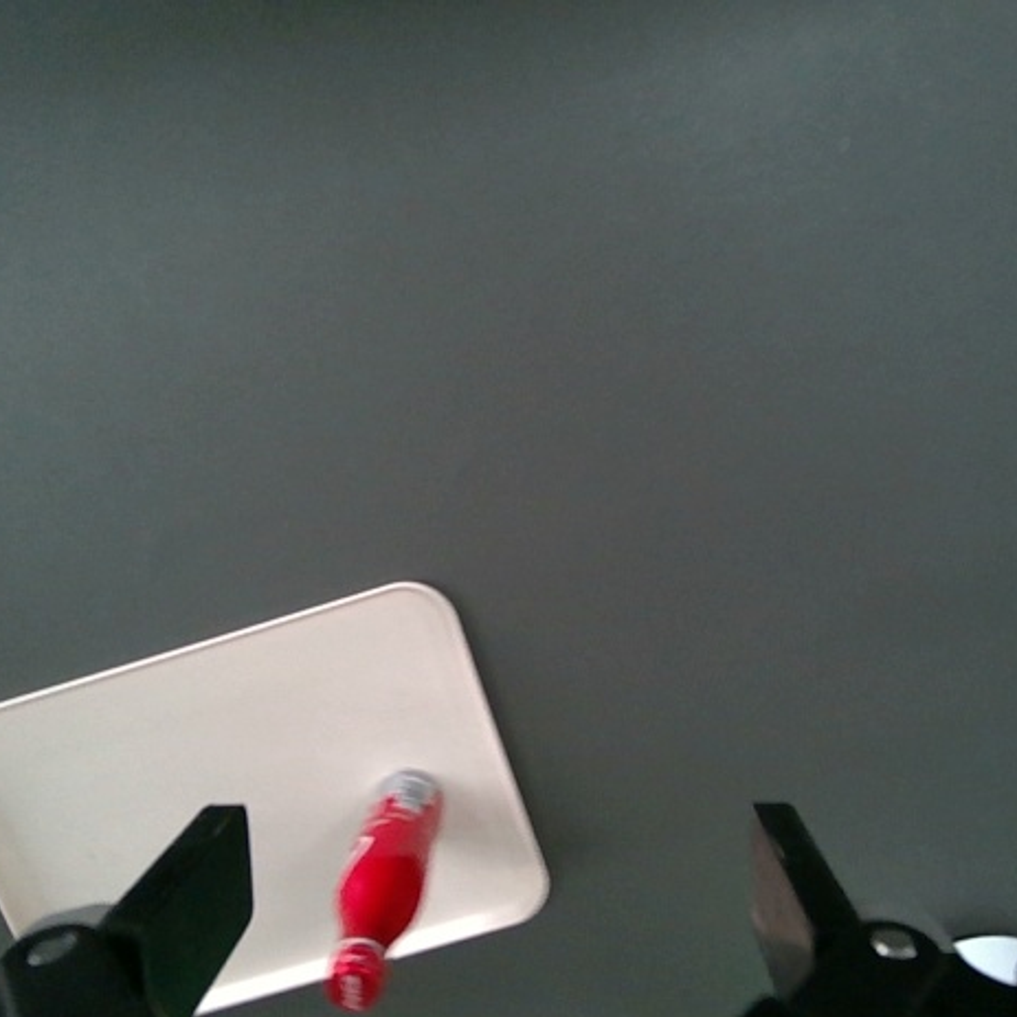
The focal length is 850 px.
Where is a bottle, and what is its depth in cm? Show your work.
Location: (385, 877)
Edges: (344, 876), (418, 903)
Size in pixels = sqrt((418 - 344)^2 + (903 - 876)^2) = 79 px
Real size: about 4.2 cm
Distance = focal length * real size / size in pixels = 850 * 4.2 / 79 = 45.2 cm
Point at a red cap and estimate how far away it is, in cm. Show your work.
Location: (361, 967)
Edges: (330, 967), (383, 982)
Size in pixels = sqrt((383 - 330)^2 + (982 - 967)^2) = 55 px
Real size: about 2.6 cm
Distance = focal length * real size / size in pixels = 850 * 2.6 / 55 = 40.2 cm
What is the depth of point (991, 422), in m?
0.547
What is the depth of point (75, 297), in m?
0.515
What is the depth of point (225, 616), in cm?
55.7
